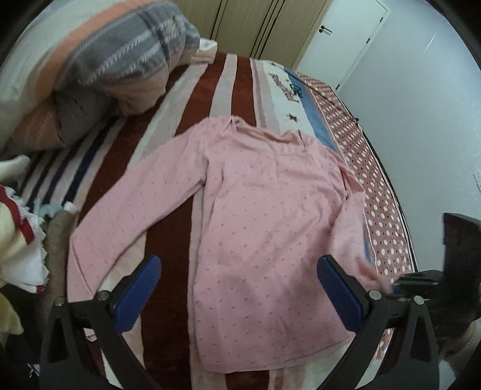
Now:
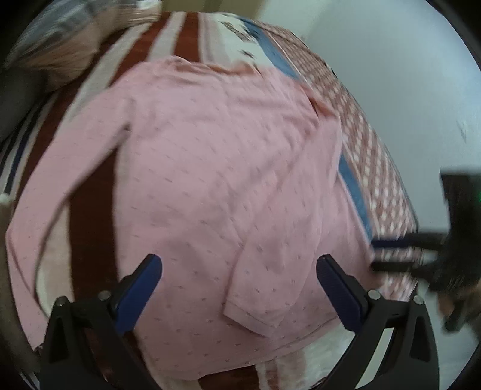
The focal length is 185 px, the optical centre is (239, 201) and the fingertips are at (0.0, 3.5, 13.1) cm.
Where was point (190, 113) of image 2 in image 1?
[249, 178]
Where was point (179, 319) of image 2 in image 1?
[227, 328]
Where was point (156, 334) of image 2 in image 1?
[209, 337]
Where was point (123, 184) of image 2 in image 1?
[200, 230]
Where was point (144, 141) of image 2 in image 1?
[216, 199]
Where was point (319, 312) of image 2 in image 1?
[321, 338]
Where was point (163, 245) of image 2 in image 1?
[225, 278]
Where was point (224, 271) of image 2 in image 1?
[264, 300]
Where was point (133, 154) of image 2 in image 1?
[208, 209]
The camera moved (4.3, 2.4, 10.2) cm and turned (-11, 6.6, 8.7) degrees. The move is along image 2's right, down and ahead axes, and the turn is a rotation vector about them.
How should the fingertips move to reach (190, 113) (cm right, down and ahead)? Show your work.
Same point in image 1: (249, 178)
Lens distortion: too large to triangulate
Estimated depth ≈ 26.3 cm
Right of the camera ≈ -7.9 cm
Down from the camera ≈ -14.2 cm
From the fingertips = (right, down, depth) - fingertips = (-7.9, -14.2, 26.3) - (0.0, 3.5, 13.1) = (-7.9, -17.7, 13.2) cm
Between the fingers? no
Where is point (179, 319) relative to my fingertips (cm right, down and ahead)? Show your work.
Same point in image 1: (227, 328)
Lens distortion: too large to triangulate
Estimated depth ≈ 16.2 cm
Right of the camera ≈ -6.6 cm
Down from the camera ≈ 12.6 cm
From the fingertips = (right, down, depth) - fingertips = (-6.6, 12.6, 16.2) - (0.0, 3.5, 13.1) = (-6.6, 9.1, 3.1) cm
Between the fingers? no
